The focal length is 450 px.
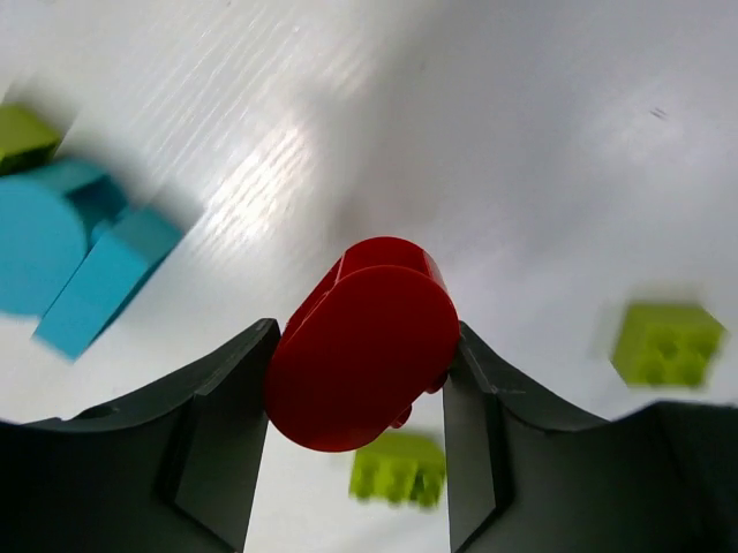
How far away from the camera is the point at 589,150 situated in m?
0.167

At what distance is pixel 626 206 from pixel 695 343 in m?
0.063

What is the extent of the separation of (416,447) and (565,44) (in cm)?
18.6

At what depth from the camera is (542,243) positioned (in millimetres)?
185

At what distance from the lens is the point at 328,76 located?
160 mm

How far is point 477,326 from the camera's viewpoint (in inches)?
8.03

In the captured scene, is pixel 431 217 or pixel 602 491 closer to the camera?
pixel 602 491

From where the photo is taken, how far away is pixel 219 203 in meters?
0.184

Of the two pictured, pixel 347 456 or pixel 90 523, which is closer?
pixel 90 523

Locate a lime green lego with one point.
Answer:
(23, 136)

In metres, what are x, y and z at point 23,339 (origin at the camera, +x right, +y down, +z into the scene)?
(-0.170, 0.029, 0.221)

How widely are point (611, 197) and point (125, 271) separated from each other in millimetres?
186

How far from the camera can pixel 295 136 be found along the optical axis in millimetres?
171

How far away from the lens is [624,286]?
19.1 cm

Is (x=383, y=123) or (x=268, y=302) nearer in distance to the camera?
(x=383, y=123)

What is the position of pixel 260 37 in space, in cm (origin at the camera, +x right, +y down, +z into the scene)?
(-3.8, -8.4, 15.6)

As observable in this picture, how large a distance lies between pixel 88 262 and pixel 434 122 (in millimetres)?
136

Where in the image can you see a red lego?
[369,368]

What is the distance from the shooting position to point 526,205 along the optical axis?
0.178 metres

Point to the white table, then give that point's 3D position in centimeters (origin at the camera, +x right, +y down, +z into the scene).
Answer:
(518, 138), at (5.5, -5.2, 16.7)
